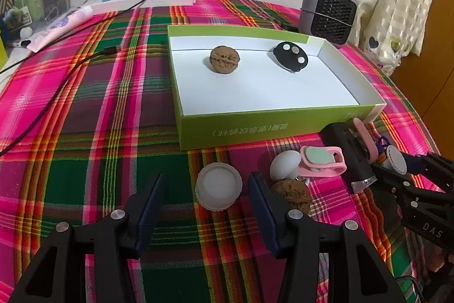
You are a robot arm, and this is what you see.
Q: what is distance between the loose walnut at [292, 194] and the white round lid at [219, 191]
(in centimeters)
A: 4
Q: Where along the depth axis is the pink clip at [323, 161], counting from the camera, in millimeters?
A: 121
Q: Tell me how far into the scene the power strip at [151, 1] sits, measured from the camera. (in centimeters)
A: 34
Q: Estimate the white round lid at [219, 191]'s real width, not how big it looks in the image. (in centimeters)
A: 3
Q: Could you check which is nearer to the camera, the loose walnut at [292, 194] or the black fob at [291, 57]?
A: loose walnut
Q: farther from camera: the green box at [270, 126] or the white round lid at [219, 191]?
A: green box
